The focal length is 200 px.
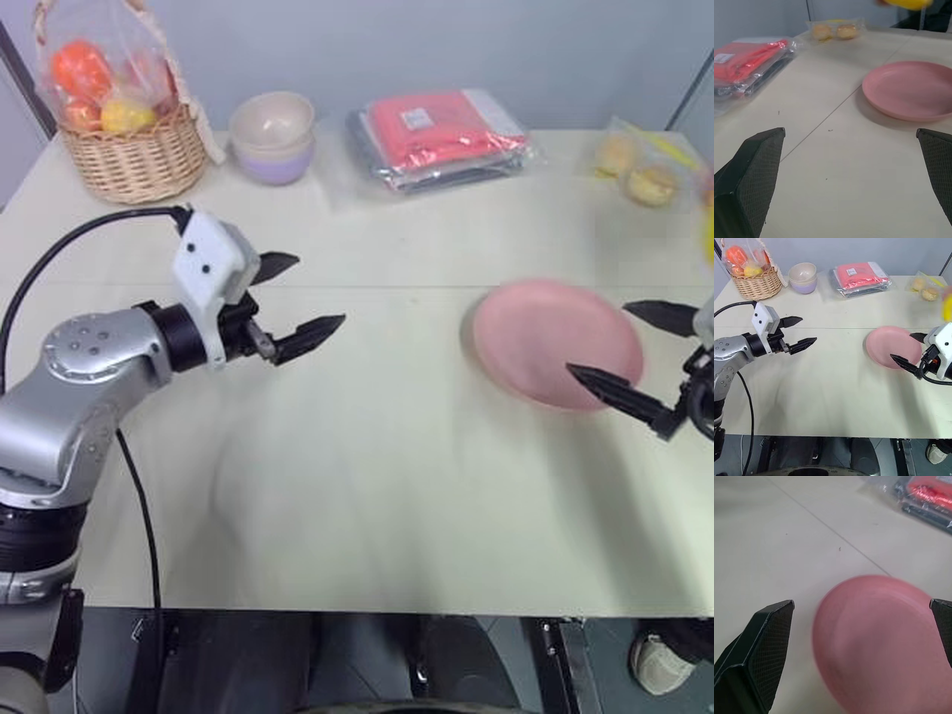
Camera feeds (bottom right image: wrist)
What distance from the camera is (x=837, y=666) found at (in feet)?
0.70

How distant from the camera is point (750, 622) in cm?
7.1

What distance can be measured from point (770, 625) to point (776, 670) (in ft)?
0.06

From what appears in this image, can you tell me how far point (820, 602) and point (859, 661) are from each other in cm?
9.4

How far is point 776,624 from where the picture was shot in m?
0.08

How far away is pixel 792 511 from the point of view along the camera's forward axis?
40.1 cm

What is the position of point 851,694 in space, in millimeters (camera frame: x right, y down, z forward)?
(19, 101, 196)

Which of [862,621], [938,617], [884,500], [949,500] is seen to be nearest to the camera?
[938,617]

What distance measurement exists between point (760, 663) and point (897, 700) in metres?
0.20

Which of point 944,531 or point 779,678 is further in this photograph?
point 944,531

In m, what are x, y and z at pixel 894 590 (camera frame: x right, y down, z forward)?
(0.094, -0.006, 0.296)

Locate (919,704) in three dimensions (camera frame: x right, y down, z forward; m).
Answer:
(0.093, 0.119, 0.209)

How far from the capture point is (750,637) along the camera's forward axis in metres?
0.06

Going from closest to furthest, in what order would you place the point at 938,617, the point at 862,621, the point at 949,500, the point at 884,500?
the point at 938,617 → the point at 862,621 → the point at 949,500 → the point at 884,500

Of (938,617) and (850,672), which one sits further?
(850,672)

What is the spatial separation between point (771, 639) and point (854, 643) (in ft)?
0.58

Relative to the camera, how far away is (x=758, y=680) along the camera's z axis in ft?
0.20

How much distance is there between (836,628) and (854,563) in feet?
0.47

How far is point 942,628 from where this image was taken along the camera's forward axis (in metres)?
0.09

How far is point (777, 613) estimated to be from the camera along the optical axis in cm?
7.9

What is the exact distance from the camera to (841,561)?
13.39 inches

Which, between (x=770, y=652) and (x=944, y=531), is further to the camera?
(x=944, y=531)

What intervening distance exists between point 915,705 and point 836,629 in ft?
0.39
